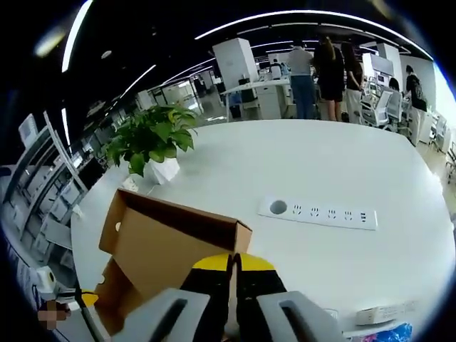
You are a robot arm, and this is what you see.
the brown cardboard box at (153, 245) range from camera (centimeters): 19
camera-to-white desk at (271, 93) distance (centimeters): 243
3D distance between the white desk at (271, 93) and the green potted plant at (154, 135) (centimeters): 272
